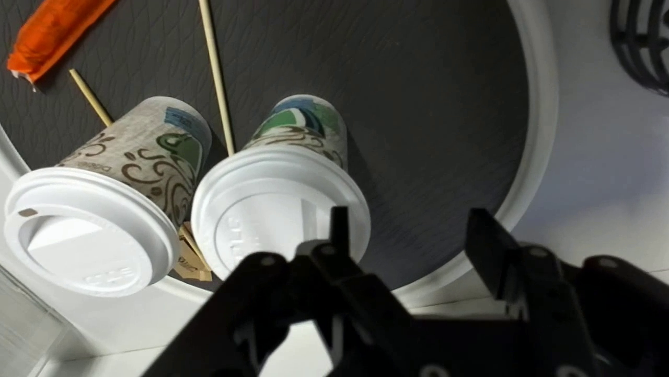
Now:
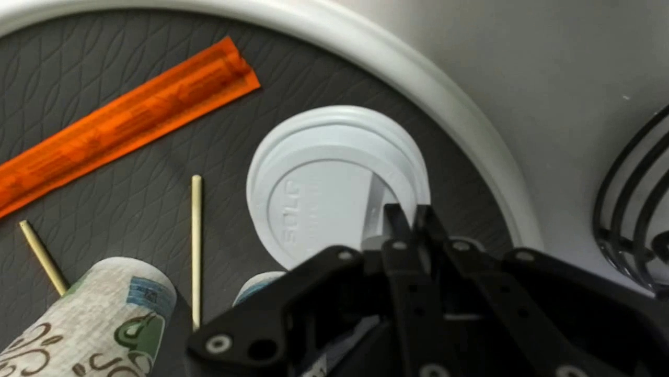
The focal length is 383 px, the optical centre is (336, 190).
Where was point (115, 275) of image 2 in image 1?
[152, 105]
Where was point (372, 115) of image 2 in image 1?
out of view
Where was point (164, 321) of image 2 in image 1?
[201, 147]
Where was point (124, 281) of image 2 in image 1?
[160, 109]
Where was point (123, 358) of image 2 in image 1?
[166, 157]
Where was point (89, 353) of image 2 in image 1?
[137, 147]
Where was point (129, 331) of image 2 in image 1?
[169, 140]
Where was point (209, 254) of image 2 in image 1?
[230, 83]
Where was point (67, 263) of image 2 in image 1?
[115, 109]
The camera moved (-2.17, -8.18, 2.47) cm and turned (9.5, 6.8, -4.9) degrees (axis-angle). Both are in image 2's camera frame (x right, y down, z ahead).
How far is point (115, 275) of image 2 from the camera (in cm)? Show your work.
Same point in image 1: (152, 105)
Lens distortion: small
Without the rotation = (152, 105) rotated by (-9.5, -6.8, 4.9) degrees = (104, 149)
Parallax in y = 149 − 275 = -126 px
Pixels from centre = 149 − 190 = -41 px
Depth = (focal length × move down − pixels from centre × move ahead) / parallax = (383 × (-8.18) − (-41) × 2.47) / (-126) = (-3132.94 − (-101.27)) / (-126) = -3031.67 / (-126) = 24.1 cm
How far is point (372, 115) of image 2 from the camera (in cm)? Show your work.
Same point in image 1: out of view, so can't triangulate
Depth ≈ 16.1 cm
